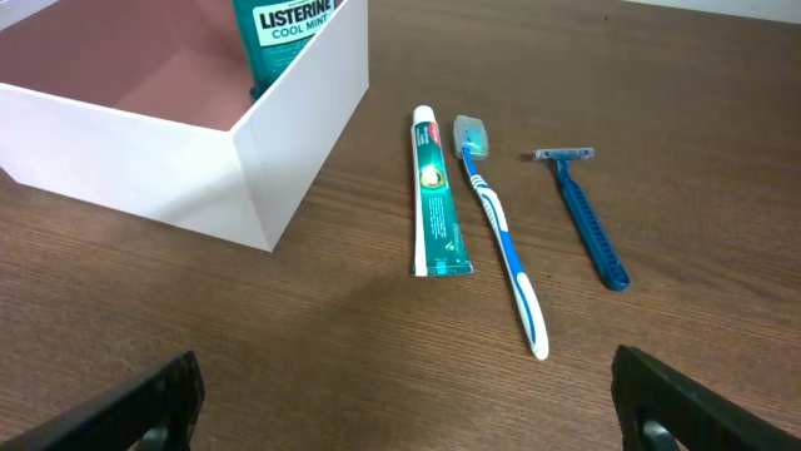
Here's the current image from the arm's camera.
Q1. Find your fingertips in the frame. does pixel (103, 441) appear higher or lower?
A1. Lower

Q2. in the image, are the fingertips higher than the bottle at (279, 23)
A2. No

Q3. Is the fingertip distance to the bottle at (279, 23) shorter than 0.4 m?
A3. Yes

